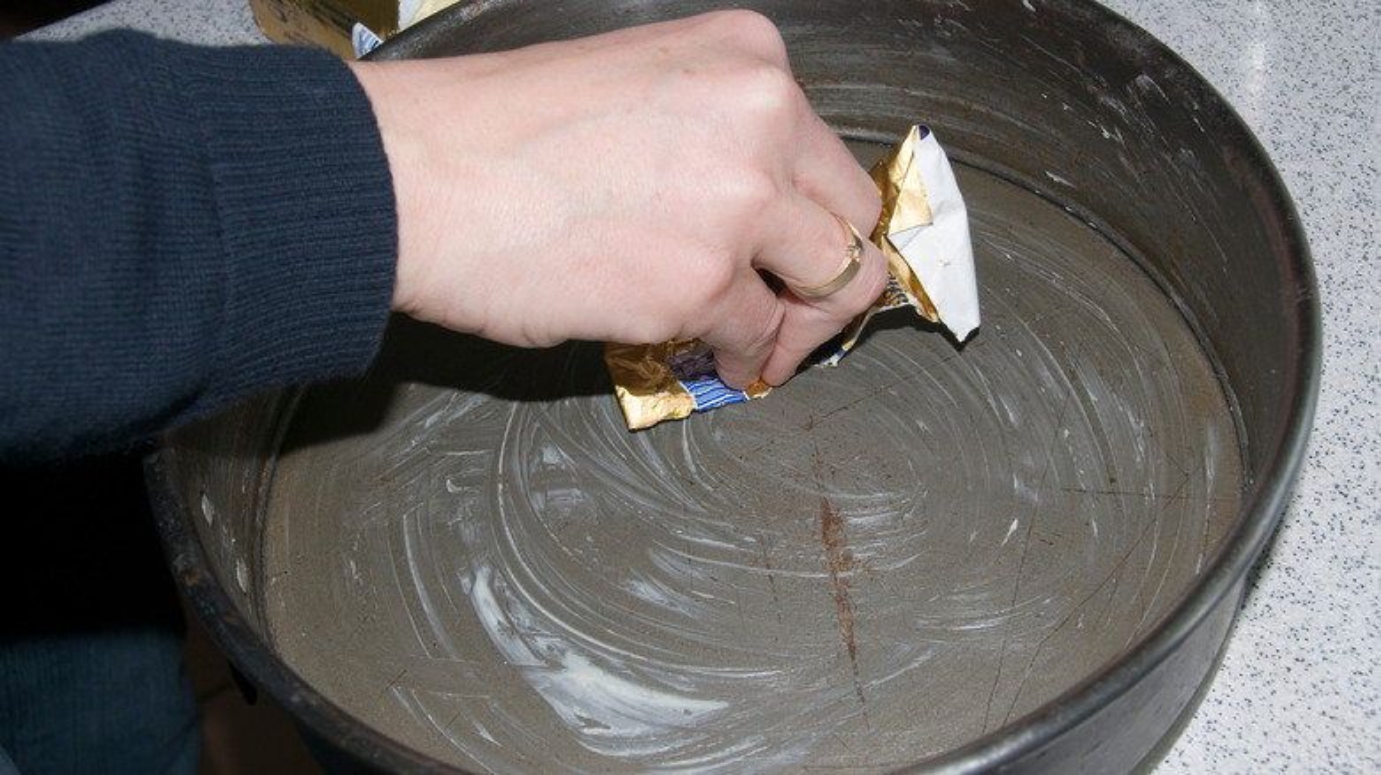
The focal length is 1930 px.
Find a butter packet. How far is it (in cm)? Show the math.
Pixel: (912, 282)
Endpoints: (625, 413), (965, 211)
Span in the image = sqrt((965 - 625)^2 + (413 - 211)^2) = 395 px
Physical span ≈ 10.1 cm
Distance = focal length * physical span / span in the image = 1930 * 10.1 / 395 = 49.3 cm
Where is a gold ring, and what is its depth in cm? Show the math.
Pixel: (845, 269)
Endpoints: (818, 298), (857, 230)
Span in the image = sqrt((857 - 818)^2 + (298 - 230)^2) = 78 px
Physical span ≈ 1.8 cm
Distance = focal length * physical span / span in the image = 1930 * 1.8 / 78 = 44.5 cm
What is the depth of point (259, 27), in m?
0.603
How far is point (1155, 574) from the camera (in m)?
0.466
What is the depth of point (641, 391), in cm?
50.1
